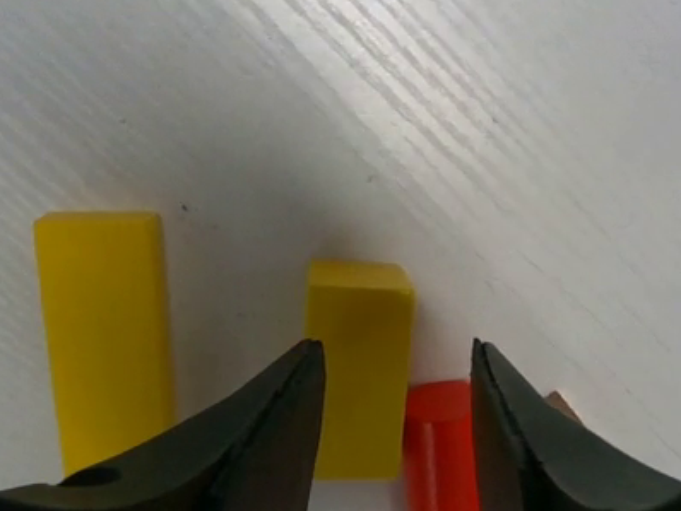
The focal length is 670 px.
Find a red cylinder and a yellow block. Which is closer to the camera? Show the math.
Red cylinder: pixel (442, 477), depth ~ 17.5 cm
Yellow block: pixel (100, 258), depth ~ 15.2 cm
Compare the depths: 15.2 < 17.5
Answer: yellow block
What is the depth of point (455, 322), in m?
0.185
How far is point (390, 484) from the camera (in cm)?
19.5
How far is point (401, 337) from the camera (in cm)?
15.9
